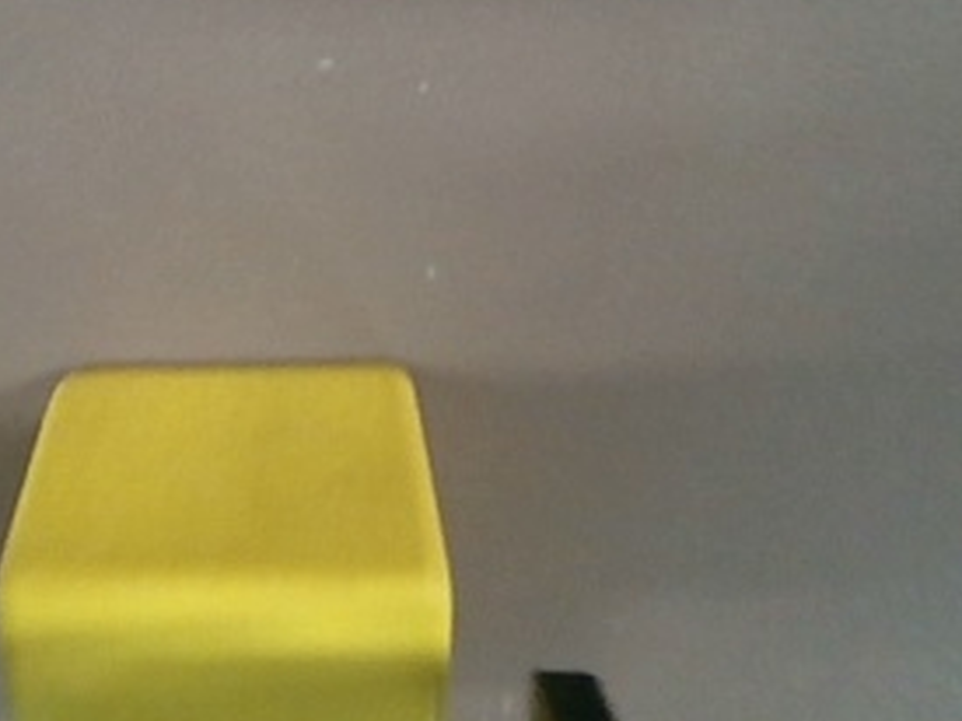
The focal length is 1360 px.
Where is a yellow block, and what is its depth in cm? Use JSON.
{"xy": [218, 603], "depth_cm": 14.7}
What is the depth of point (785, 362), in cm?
19.3
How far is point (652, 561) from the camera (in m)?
0.206
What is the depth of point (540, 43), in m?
0.175
